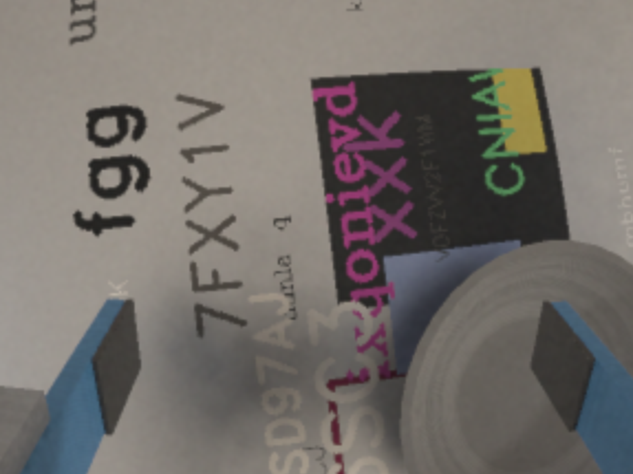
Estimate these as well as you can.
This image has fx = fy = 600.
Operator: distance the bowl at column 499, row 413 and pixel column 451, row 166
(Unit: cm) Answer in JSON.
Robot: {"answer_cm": 8.1}
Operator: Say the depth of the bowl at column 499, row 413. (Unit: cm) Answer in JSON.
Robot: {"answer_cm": 17.9}
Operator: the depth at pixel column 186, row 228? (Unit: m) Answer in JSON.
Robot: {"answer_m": 0.177}
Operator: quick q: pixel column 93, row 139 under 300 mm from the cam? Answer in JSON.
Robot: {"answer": true}
